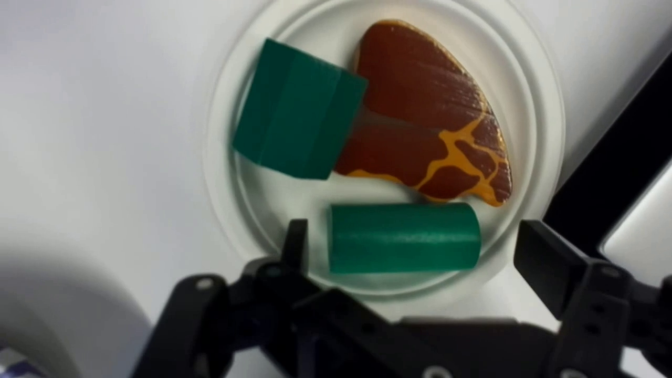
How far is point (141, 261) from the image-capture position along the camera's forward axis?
0.567 ft

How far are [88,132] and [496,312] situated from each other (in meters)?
0.209

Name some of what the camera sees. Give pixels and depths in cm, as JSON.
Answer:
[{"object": "white plate", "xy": [549, 100], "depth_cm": 17.1}, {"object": "green cylinder block", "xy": [404, 238], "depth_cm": 16.3}, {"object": "faceted green block", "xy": [301, 110], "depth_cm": 13.7}, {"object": "brown toy steak", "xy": [420, 116], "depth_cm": 16.3}]

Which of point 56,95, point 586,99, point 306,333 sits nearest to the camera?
point 306,333

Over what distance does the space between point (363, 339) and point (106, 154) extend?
136mm

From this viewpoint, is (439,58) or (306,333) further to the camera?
(439,58)

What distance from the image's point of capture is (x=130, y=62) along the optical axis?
0.497 feet

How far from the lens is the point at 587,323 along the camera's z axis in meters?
0.087

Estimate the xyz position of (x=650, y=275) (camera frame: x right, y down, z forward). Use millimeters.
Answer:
(132, 36, 164)

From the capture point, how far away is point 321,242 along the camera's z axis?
17.8 cm

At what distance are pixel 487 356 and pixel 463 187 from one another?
0.324 feet

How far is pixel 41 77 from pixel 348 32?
121mm

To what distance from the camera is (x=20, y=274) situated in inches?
6.64

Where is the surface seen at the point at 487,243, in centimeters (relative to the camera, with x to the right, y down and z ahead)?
(7.2, 2.6, 18.8)

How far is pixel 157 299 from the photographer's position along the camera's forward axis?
17.9cm

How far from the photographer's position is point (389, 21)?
0.154m

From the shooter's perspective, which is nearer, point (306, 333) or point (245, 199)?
point (306, 333)

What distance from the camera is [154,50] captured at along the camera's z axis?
0.151m
